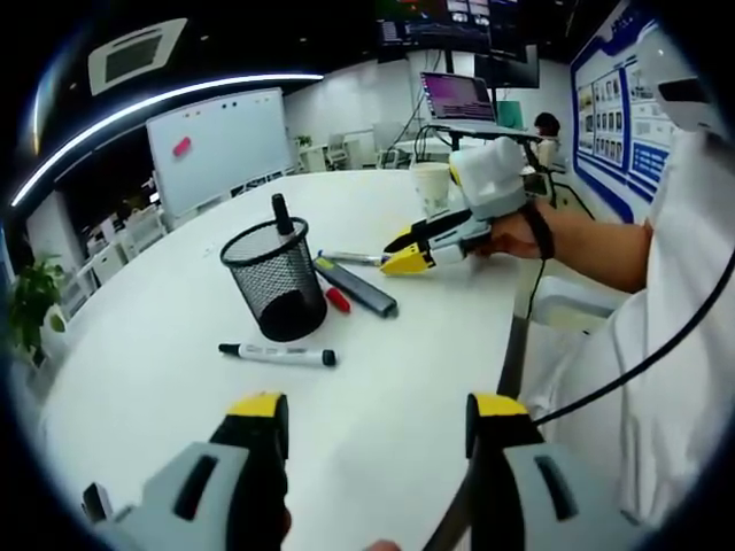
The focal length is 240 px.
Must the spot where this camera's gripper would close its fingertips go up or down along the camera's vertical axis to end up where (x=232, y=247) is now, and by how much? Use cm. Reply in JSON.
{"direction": "up", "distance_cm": 8.3}

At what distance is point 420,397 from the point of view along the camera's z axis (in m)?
0.166

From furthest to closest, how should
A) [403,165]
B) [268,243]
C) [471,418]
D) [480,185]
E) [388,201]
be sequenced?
[403,165], [388,201], [268,243], [480,185], [471,418]

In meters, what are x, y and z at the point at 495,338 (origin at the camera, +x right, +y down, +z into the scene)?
(0.109, 0.054, 0.199)

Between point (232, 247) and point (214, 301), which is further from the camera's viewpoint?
point (214, 301)

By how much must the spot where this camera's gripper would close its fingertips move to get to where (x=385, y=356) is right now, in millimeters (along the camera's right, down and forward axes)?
(10, 17, 79)

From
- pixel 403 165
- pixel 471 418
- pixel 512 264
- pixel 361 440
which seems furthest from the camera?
pixel 403 165

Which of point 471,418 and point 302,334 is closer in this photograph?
point 471,418

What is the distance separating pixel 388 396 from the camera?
17.1 cm

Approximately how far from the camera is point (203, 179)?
979 mm

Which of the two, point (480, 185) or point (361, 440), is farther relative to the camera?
point (480, 185)

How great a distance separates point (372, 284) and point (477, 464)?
0.786 ft

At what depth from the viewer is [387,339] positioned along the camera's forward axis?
219 mm

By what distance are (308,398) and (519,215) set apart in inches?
10.77

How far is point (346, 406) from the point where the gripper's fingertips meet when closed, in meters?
0.067

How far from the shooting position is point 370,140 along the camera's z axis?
13.681 ft

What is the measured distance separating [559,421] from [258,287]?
0.312 m

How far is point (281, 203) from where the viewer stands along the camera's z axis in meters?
0.171

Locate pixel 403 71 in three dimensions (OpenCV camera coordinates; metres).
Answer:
(0.489, -3.735, 3.150)

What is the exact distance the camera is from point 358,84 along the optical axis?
3618 millimetres

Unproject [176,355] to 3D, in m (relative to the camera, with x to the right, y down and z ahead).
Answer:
(-0.256, 0.097, 0.219)

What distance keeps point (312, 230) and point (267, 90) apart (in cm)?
136.5

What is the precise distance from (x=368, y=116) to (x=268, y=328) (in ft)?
16.075

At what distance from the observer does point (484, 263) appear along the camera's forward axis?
0.295 metres

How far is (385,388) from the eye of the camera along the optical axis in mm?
177

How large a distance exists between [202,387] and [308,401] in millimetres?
125

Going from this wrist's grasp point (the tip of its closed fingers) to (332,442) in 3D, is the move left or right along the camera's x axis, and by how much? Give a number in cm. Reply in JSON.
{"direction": "left", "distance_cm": 2.9}
